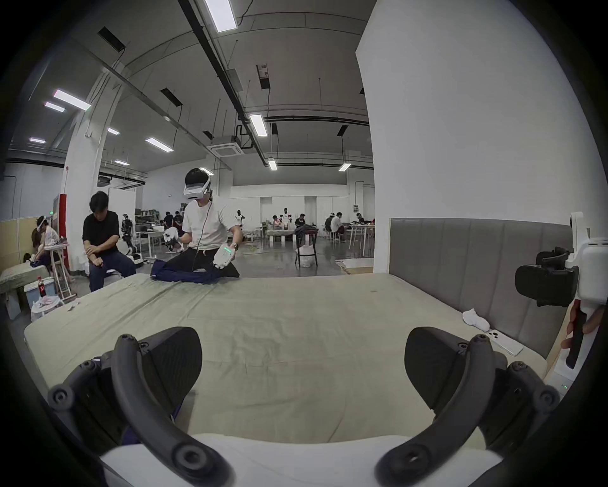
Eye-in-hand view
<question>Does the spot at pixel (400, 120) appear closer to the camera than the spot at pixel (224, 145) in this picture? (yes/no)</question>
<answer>Yes</answer>
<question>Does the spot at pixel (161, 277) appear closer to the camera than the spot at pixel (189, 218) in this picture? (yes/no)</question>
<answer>Yes</answer>
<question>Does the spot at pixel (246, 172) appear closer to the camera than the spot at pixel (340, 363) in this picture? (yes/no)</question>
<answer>No</answer>
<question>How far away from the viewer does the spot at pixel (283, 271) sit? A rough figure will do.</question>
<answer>I'd say 10 feet.</answer>
